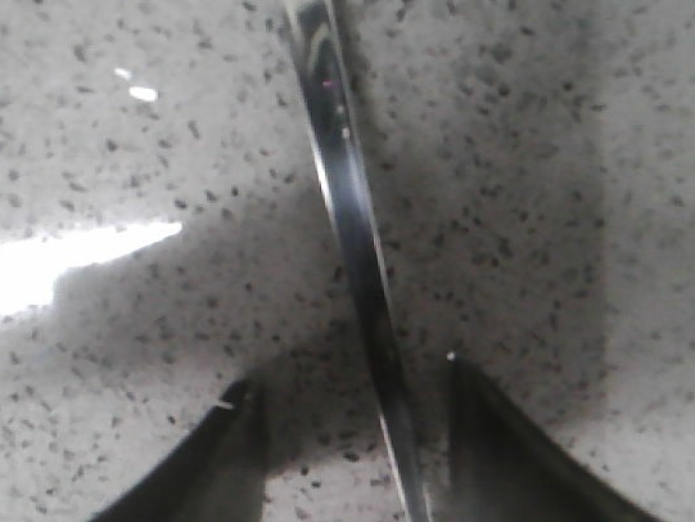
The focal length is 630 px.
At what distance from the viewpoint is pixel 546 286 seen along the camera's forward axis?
0.122m

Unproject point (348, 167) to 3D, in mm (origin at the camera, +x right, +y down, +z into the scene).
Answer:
(0, -16, 112)

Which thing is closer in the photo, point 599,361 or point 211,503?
point 211,503

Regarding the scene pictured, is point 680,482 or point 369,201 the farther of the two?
point 680,482

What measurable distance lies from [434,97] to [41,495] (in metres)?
0.108

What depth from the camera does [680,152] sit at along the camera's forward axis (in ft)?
0.382

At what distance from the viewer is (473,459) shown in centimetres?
9.9

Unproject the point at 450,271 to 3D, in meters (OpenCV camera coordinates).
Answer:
(0.019, 0.002, 0.120)

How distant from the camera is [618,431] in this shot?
5.26 inches

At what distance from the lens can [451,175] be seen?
11.4cm

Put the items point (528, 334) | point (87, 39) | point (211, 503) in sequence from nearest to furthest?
point (211, 503), point (87, 39), point (528, 334)

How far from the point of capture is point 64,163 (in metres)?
0.108

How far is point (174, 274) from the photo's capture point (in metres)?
0.116

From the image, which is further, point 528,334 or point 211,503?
point 528,334

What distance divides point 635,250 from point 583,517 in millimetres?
66

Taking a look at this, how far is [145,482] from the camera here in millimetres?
81

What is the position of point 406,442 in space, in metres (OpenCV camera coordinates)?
(0.012, 0.037, 0.130)

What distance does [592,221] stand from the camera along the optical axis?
11.9 centimetres

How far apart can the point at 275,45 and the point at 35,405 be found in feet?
0.263

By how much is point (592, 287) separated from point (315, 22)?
0.235 feet

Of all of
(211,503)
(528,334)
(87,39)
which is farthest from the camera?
(528,334)

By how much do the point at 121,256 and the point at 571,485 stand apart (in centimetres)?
8.2

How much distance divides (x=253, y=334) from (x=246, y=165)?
0.106ft
